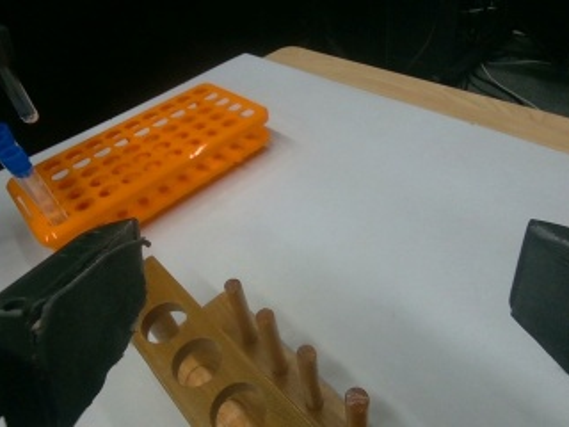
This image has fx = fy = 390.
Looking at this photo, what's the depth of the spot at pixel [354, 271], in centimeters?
It's about 29.9 centimeters away.

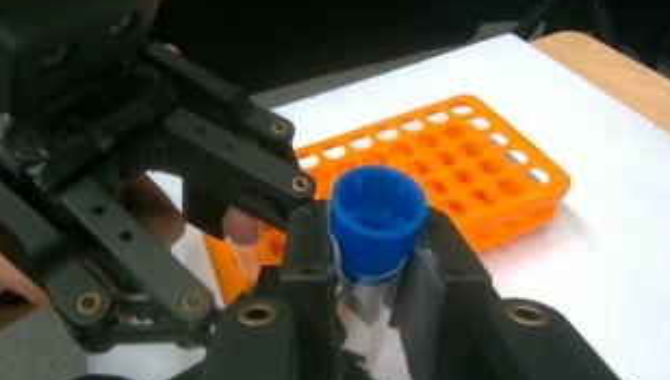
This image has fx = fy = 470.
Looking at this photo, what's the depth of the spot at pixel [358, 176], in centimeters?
It's about 7.7 centimeters away.

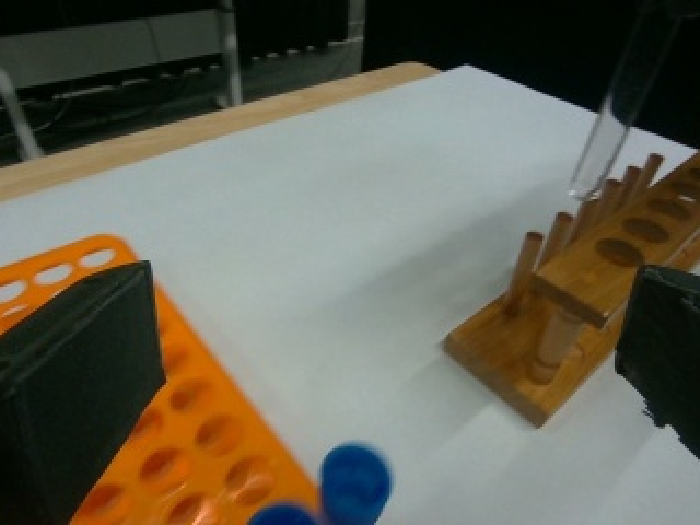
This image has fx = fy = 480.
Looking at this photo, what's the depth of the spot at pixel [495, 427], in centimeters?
It's about 24.8 centimeters away.

